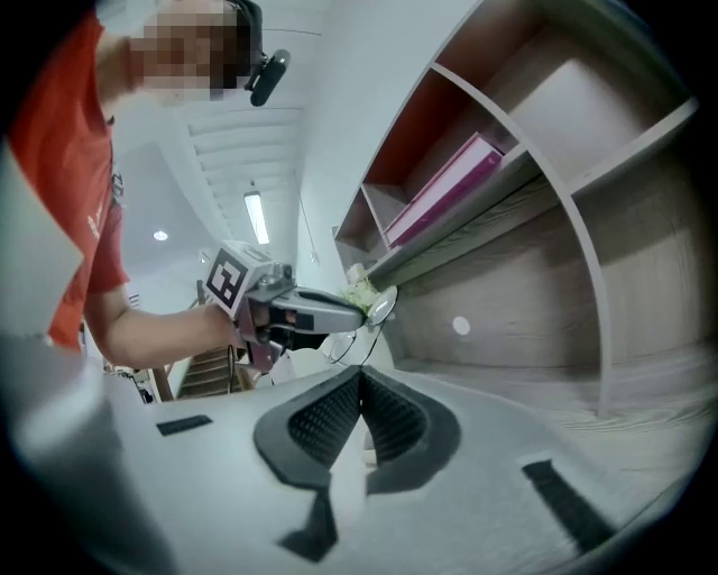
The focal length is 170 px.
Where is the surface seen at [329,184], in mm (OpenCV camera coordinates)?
(-208, -650, 1017)

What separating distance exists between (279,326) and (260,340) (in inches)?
1.12

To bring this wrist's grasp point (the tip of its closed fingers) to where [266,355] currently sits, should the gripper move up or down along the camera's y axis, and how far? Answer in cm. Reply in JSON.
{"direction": "down", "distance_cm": 3.6}

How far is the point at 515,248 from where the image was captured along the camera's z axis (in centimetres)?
24.7

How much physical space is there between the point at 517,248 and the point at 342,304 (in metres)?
0.325

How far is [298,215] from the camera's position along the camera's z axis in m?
2.048

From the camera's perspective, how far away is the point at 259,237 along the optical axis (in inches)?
93.47

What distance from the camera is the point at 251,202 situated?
5.561ft

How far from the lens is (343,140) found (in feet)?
2.360

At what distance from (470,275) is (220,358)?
3.688m

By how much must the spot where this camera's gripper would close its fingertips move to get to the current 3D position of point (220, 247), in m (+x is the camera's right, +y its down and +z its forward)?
(-0.150, -0.093, 0.049)

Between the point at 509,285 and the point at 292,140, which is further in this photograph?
the point at 292,140

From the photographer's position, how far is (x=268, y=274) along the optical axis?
0.662 ft

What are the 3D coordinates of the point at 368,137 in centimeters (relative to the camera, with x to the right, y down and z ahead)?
(3.1, -58.6, 55.8)

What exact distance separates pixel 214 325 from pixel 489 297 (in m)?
0.482

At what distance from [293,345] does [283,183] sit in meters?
2.525

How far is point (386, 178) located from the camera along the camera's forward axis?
0.414 meters

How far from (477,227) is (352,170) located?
0.673m

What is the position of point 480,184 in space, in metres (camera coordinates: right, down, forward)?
(0.154, -0.127, 0.174)

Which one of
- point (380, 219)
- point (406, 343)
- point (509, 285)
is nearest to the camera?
point (509, 285)

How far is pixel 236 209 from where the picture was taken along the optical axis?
6.751ft

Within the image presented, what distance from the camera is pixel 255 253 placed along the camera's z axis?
19.5cm

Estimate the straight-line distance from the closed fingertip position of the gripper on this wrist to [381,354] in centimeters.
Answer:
44.0

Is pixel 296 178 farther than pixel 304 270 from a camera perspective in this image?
No

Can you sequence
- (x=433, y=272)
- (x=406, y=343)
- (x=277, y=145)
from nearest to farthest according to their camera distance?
(x=433, y=272), (x=406, y=343), (x=277, y=145)

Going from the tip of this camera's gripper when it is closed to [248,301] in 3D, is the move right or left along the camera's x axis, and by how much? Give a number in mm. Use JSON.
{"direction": "left", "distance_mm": 110}

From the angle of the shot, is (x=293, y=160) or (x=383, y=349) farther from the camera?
(x=293, y=160)
